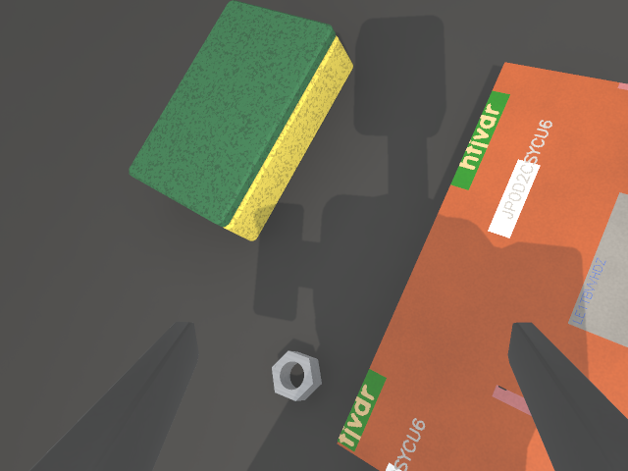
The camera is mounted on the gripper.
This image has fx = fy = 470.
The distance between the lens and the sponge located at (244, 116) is 19.5cm.
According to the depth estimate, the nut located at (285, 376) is 18.2cm from the camera.
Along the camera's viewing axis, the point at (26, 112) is 30.9cm out.
